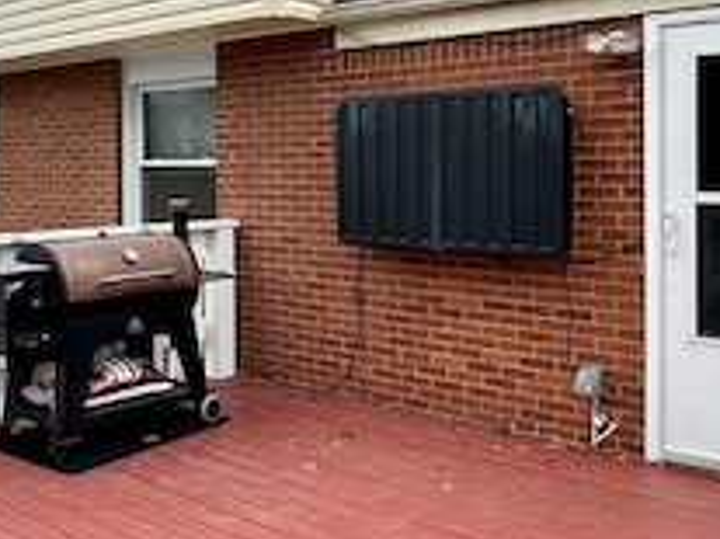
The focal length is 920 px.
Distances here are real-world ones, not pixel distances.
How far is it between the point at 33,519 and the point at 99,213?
417cm

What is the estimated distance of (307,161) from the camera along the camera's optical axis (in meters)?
6.01

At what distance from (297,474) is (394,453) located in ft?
1.95

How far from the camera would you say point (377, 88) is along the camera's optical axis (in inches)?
220

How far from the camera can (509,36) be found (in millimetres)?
5010

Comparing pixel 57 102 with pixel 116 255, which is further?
pixel 57 102

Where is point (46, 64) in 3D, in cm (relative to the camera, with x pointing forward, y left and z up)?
(769, 277, 181)

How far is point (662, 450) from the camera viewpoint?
4.69 meters

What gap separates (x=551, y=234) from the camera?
4.74 meters

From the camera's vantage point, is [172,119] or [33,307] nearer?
[33,307]

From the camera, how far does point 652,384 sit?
466cm

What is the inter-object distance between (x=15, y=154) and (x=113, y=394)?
14.8 ft

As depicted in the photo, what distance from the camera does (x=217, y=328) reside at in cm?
629

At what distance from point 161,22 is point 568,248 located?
118 inches

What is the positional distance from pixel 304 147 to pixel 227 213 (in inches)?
34.5

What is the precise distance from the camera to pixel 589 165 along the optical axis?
15.6 ft

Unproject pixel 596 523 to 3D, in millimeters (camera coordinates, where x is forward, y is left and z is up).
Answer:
(3910, -911, -986)

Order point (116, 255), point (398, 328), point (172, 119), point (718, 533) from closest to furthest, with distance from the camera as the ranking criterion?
1. point (718, 533)
2. point (116, 255)
3. point (398, 328)
4. point (172, 119)

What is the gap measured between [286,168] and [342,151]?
705 mm

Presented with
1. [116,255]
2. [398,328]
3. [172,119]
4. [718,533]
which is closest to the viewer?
[718,533]

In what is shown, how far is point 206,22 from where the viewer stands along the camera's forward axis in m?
5.65

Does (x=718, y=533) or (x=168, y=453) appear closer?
(x=718, y=533)

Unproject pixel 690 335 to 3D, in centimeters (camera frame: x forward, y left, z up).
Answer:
(456, -152, -28)
